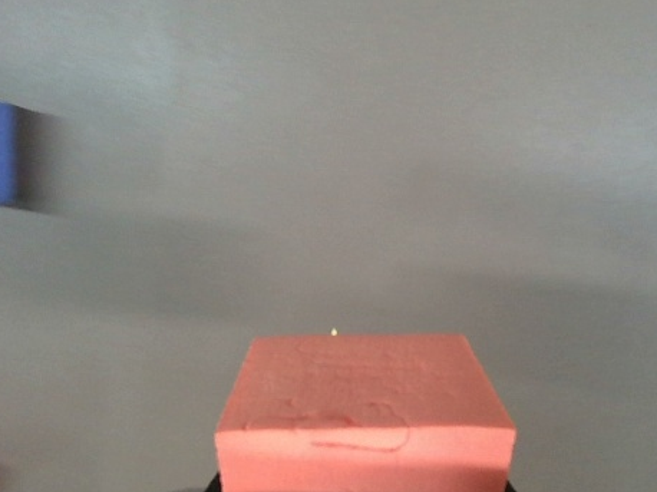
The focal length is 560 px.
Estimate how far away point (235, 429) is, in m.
0.111
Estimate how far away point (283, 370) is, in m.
0.139
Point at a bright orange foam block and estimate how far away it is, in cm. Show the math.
Location: (365, 446)
Edge pixels: (221, 472), (507, 472)
Size in pixels = 507 - 221 = 286 px
True size ≈ 6.0 cm
Depth = focal length × true size / size in pixels = 560 × 6.0 / 286 = 11.7 cm
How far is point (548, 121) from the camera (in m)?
0.348
